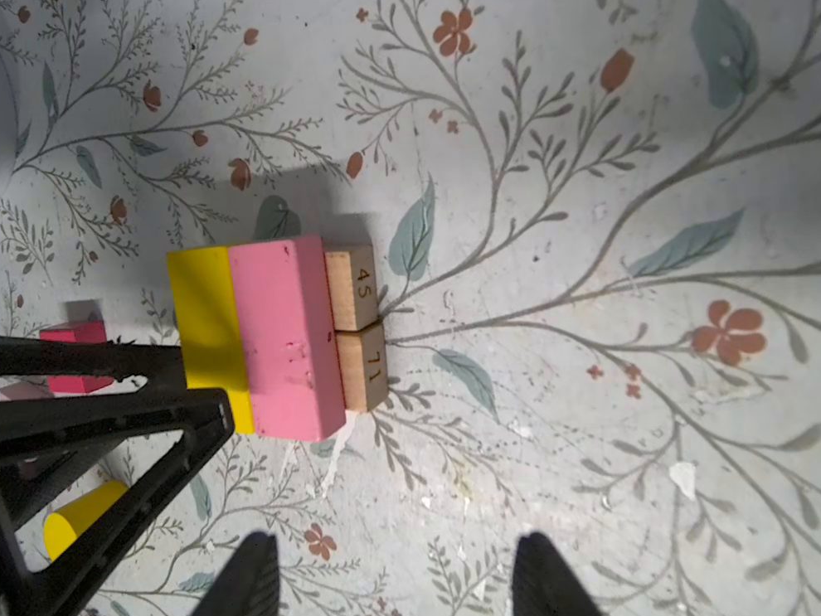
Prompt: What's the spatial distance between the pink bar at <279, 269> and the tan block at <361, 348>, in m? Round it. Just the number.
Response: 0.04

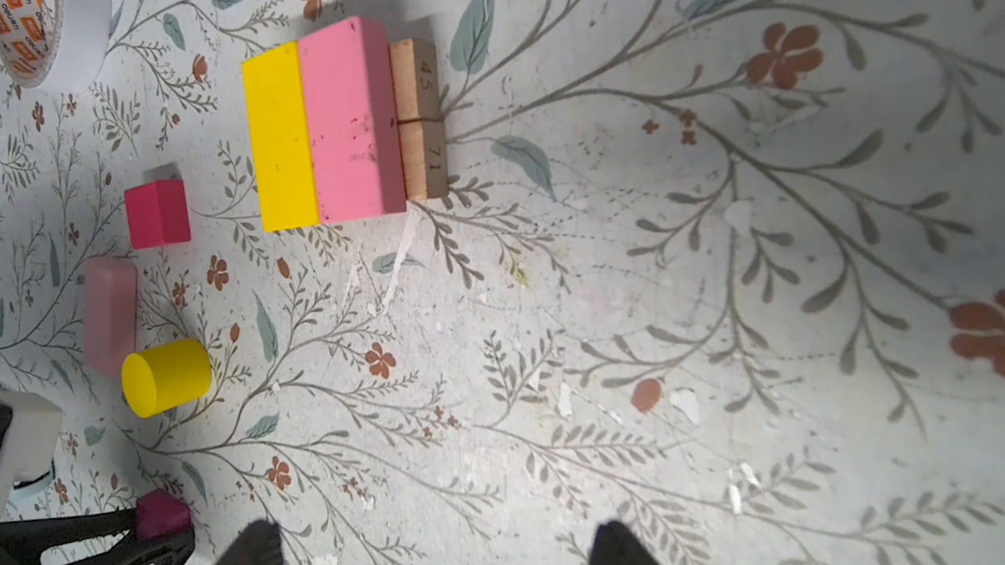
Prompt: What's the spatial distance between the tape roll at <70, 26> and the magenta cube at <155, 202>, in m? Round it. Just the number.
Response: 0.10

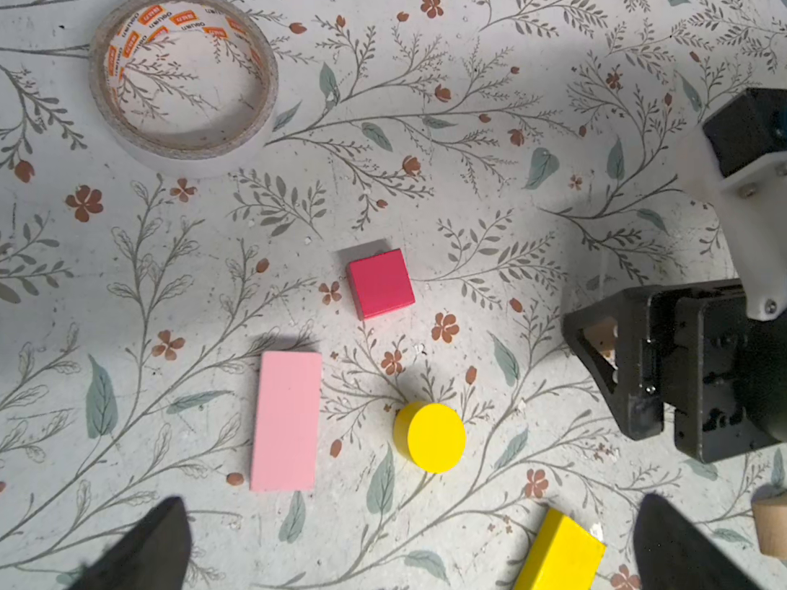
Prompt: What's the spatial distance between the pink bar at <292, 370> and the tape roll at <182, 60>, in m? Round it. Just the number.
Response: 0.17

